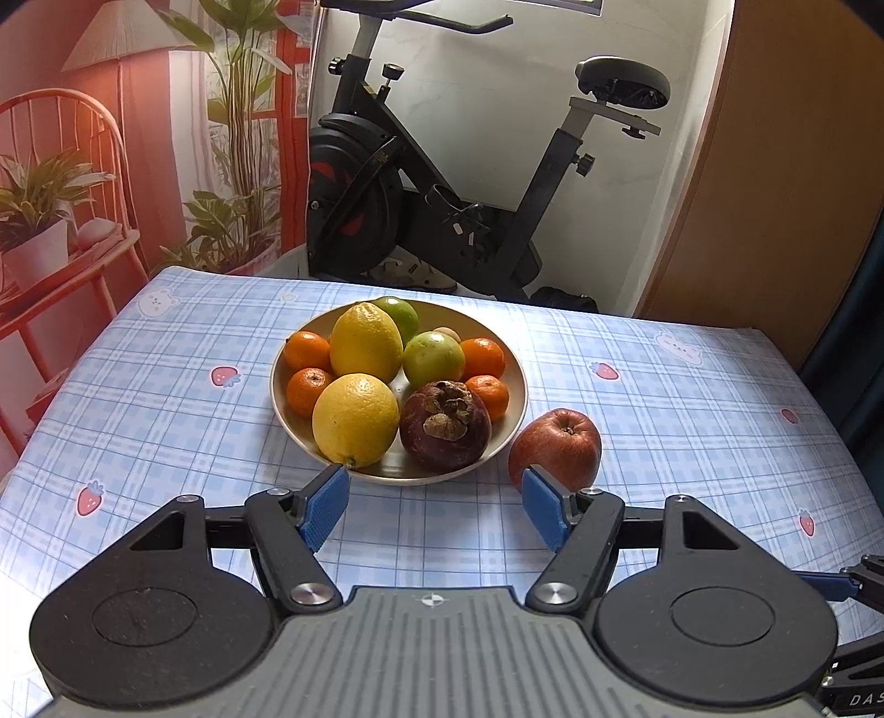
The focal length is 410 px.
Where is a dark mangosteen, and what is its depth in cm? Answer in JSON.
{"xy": [445, 424], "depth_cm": 23.6}
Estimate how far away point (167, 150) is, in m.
0.588
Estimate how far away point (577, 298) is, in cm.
121.3
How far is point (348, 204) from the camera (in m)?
1.069
